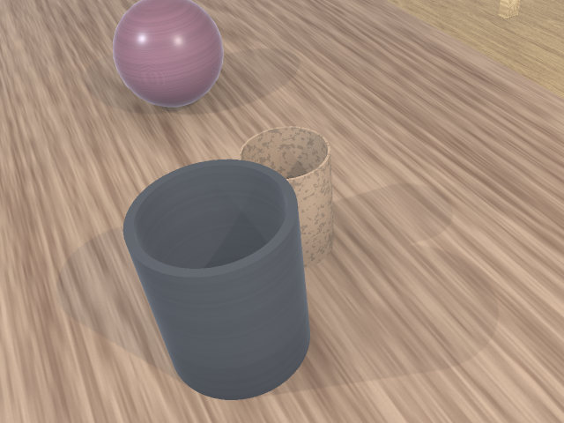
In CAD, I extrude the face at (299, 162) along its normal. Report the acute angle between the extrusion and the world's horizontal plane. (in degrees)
about 0°
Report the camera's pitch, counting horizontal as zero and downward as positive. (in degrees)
about 41°
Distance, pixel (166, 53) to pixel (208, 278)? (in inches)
about 7.8 inches
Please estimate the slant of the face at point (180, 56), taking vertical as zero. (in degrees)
about 16°
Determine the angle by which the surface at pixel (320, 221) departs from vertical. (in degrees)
about 1°
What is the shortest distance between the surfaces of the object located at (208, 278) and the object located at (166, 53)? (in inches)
about 5.4 inches
